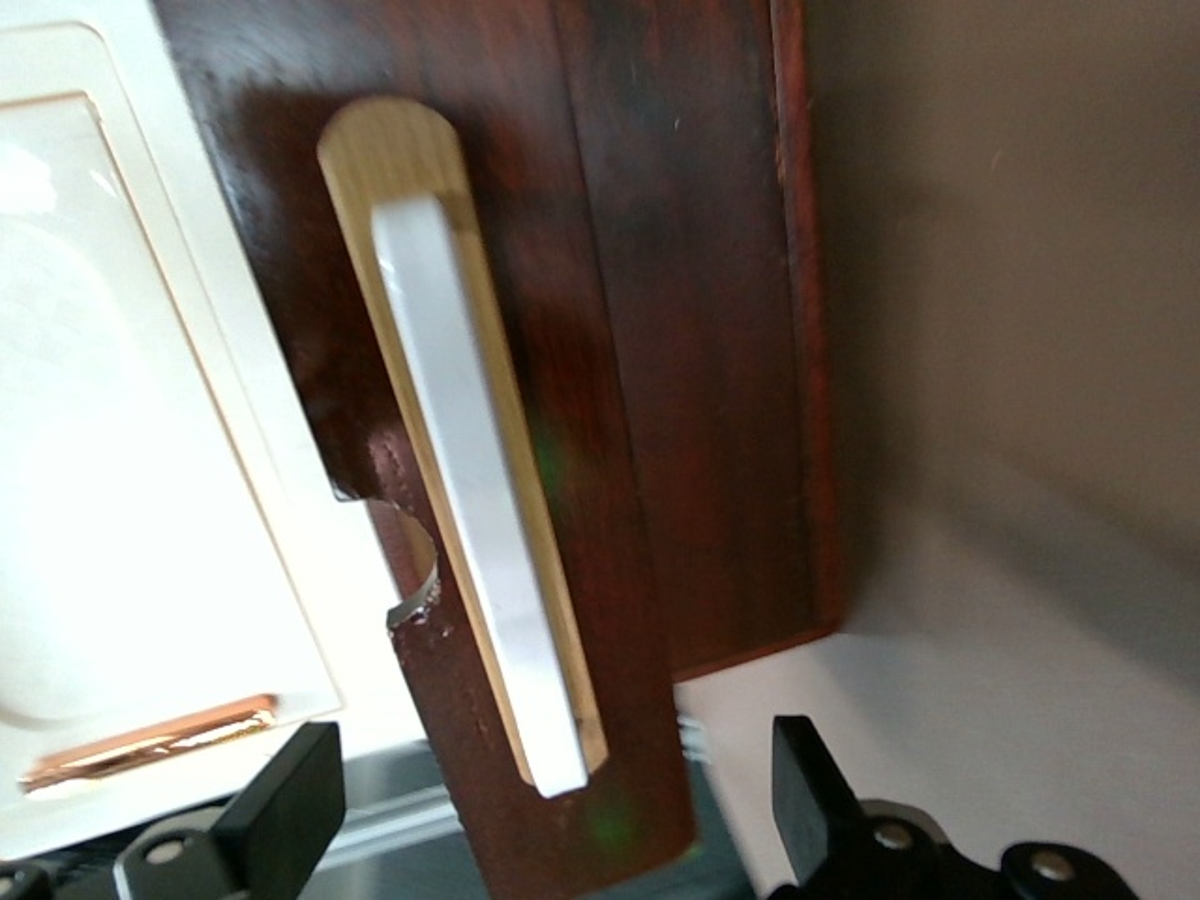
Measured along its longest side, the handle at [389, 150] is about 17.9 cm.
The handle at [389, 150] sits 15.6 cm from the camera.
